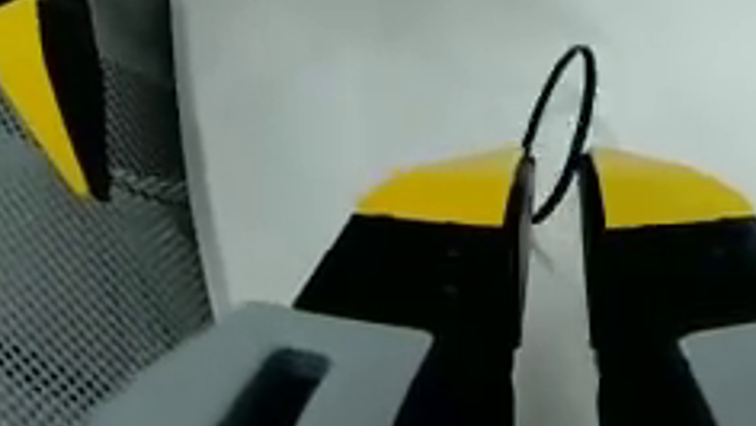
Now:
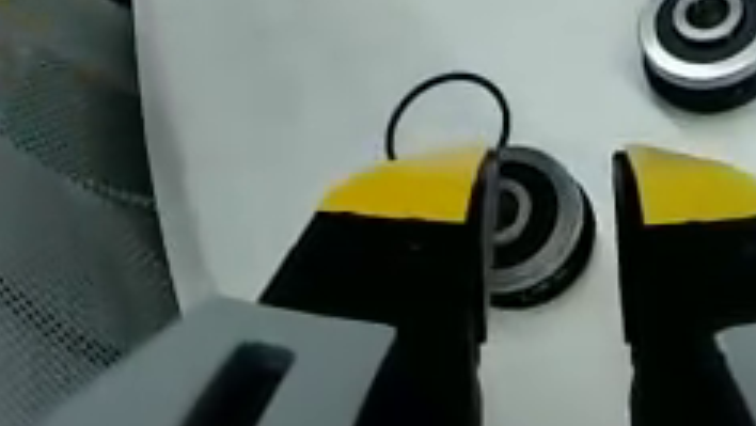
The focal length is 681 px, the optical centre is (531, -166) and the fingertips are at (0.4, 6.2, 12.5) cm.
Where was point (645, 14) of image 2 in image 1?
out of view
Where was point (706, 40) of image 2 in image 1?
out of view
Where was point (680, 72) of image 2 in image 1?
out of view
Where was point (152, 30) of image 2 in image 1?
[185, 8]
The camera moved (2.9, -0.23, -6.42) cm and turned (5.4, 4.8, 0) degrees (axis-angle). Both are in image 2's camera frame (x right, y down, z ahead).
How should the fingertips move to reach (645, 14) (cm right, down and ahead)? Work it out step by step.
In image 1: out of view, so can't triangulate
Estimated depth ≈ 19.1 cm
Right of the camera ≈ 3.3 cm
Down from the camera ≈ 5.2 cm
From the fingertips = (right, down, depth) - fingertips = (3.3, 5.2, 19.1) - (0.4, 6.2, 12.5) = (2.9, -1.0, 6.6) cm
Between the fingers? no
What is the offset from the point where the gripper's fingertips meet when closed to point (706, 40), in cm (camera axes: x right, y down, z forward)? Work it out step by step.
In image 1: out of view, so can't triangulate
Estimated depth ≈ 17.3 cm
Right of the camera ≈ 4.7 cm
Down from the camera ≈ 5.5 cm
From the fingertips = (right, down, depth) - fingertips = (4.7, 5.5, 17.3) - (0.4, 6.2, 12.5) = (4.3, -0.7, 4.8) cm
Between the fingers? no
